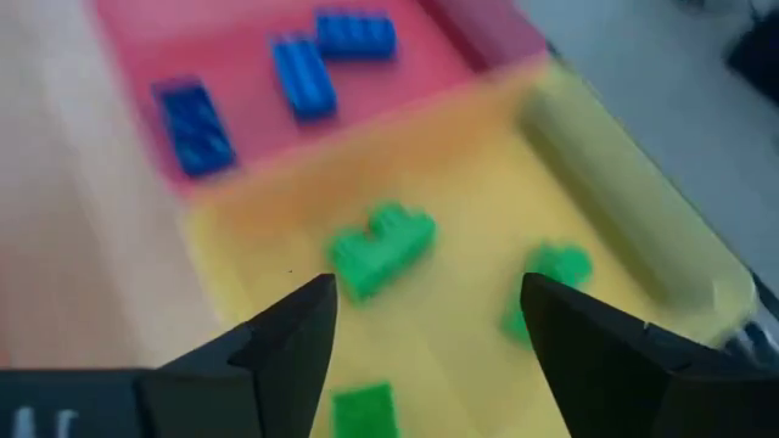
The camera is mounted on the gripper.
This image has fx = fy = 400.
<question>Before I pick it up, is the blue studded block at (307,85) wider than 1.9 cm? Return a boolean.</question>
<answer>True</answer>
<question>the depth at the green block at (363,406)?</question>
<answer>~18.4 cm.</answer>
<question>Depth to the blue studded block at (307,85), please.</question>
<answer>~27.4 cm.</answer>
